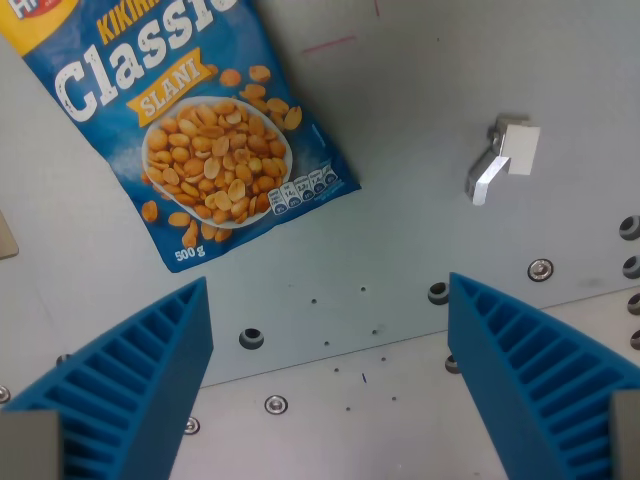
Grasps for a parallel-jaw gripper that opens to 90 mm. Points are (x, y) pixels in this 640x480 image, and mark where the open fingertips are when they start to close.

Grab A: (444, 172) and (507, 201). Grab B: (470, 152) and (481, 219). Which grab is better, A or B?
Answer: A

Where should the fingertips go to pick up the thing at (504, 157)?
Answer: [[466, 150], [535, 174]]

